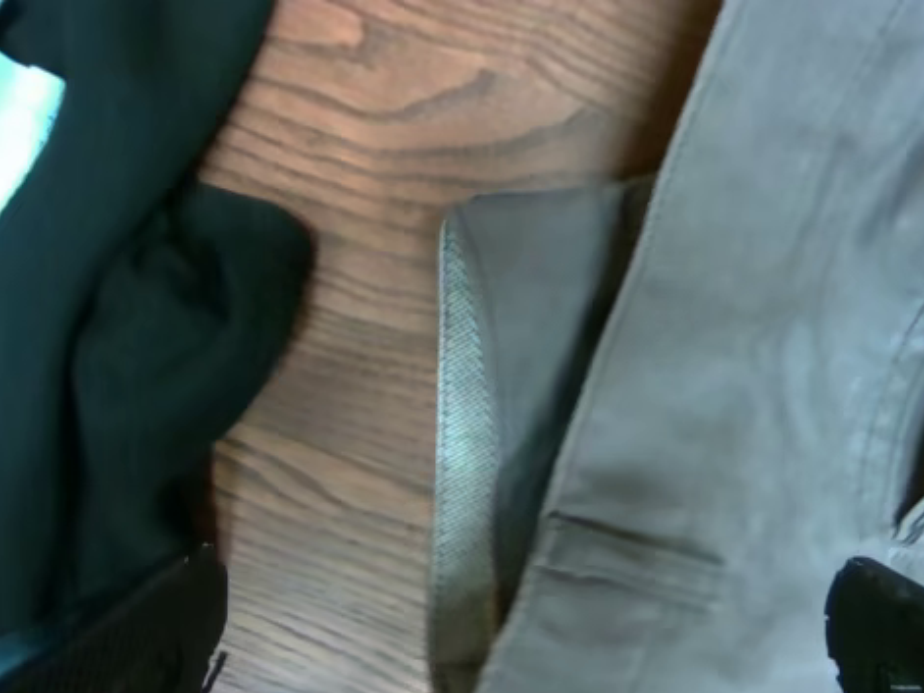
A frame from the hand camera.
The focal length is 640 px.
(1) Poking the grey cloth located at column 868, row 389 so it moves toward the image's vertical centre line: right or left side? Return JSON.
Solution: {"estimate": "right"}
(2) If a crop mistakenly cut the black garment located at column 134, row 291 out of the photo, which half was removed, right or left? Return JSON.
Solution: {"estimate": "left"}
